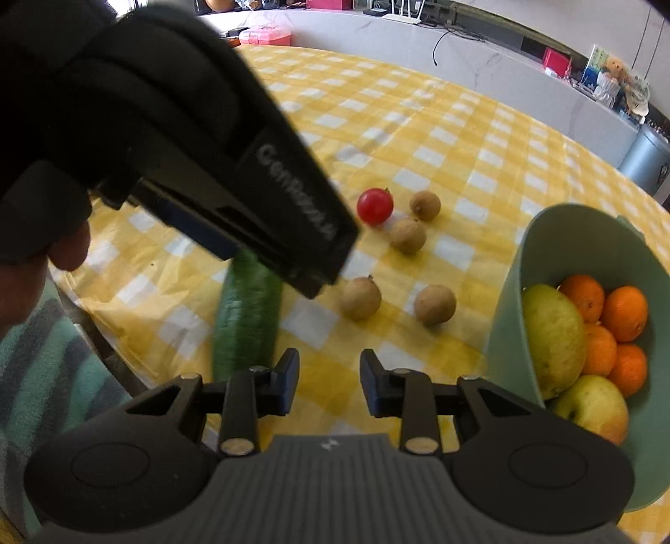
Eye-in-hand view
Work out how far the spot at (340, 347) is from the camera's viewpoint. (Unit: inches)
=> 7.6
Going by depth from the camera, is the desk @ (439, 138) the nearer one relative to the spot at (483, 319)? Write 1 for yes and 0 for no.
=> 0
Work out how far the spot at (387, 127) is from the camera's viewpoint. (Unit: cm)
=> 33.3
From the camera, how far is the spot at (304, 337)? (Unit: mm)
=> 194
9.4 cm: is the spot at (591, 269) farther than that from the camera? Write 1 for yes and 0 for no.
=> 1
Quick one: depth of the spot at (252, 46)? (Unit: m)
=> 0.547
